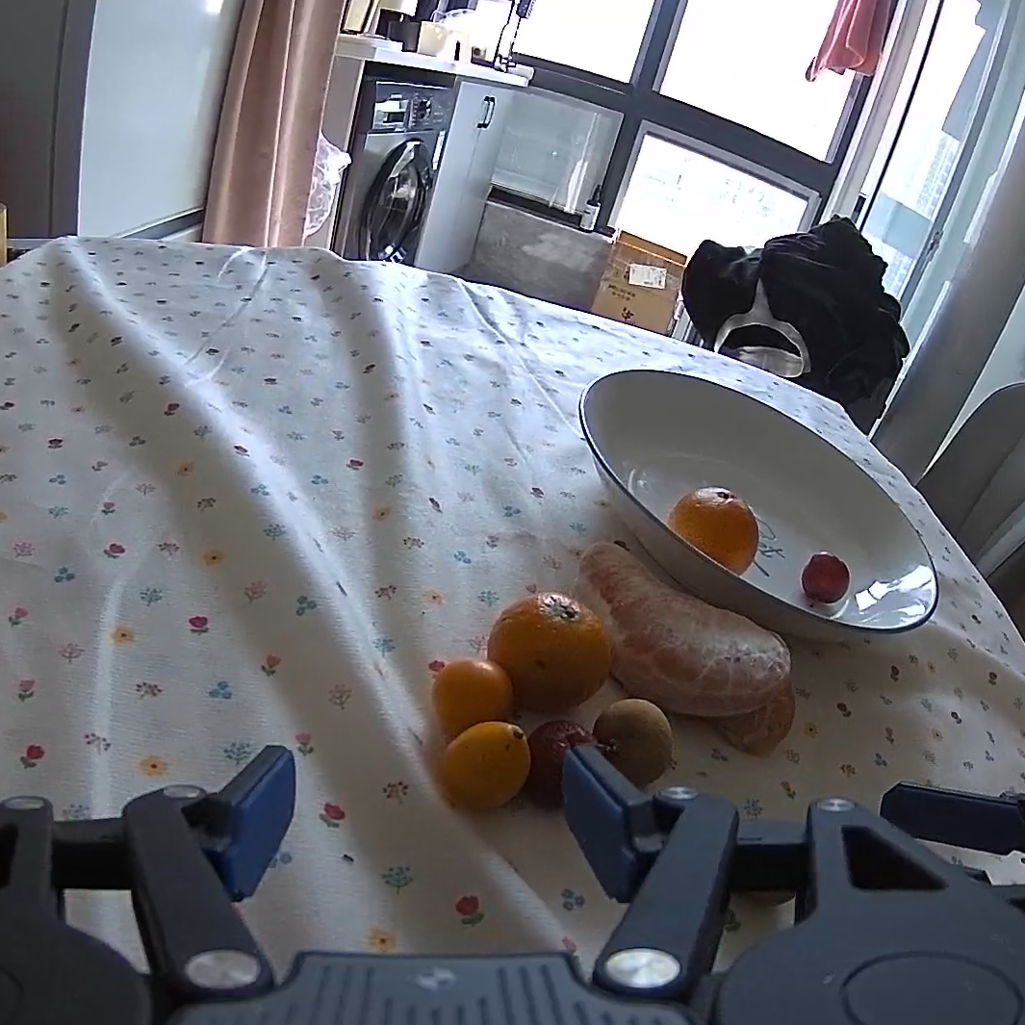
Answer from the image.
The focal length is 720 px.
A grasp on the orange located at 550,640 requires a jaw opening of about 0.034 m.
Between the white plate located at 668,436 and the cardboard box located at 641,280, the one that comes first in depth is the white plate.
